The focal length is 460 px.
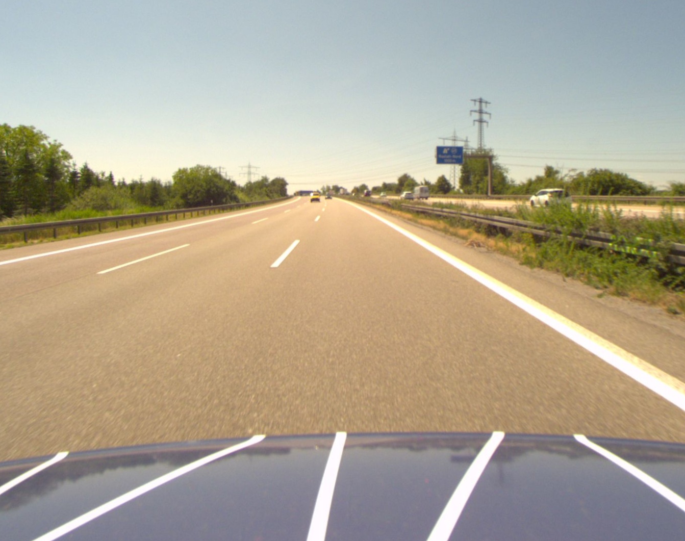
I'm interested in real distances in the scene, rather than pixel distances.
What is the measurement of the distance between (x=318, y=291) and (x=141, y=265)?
20.1ft

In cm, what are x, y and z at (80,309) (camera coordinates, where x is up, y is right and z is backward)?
(-57, -410, -743)

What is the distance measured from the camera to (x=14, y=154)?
51866mm

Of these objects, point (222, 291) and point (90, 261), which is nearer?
point (222, 291)

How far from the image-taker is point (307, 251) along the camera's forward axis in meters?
13.5

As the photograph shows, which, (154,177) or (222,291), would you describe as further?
(154,177)

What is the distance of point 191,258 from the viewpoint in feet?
42.3

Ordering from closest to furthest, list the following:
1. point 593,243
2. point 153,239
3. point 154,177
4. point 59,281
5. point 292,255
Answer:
point 593,243, point 59,281, point 292,255, point 153,239, point 154,177

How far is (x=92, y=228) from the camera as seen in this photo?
87.6 ft

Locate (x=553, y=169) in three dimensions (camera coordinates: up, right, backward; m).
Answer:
(13.20, 27.40, -59.06)

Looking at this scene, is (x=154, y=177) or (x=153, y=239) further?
(x=154, y=177)

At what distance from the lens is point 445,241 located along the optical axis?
1491 centimetres

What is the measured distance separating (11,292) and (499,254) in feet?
35.1

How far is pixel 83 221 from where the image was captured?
22407 mm

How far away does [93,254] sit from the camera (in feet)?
49.2

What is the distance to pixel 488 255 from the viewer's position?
11.9 metres

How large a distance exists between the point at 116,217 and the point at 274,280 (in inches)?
793

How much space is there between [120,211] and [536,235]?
27.8 meters

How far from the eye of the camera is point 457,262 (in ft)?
34.8

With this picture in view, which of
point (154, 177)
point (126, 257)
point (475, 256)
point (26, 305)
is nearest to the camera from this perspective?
point (26, 305)

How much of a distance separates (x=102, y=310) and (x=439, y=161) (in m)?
68.2

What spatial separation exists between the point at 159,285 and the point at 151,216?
77.0ft

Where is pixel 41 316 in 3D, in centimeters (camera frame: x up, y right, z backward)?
(-65, -449, -709)
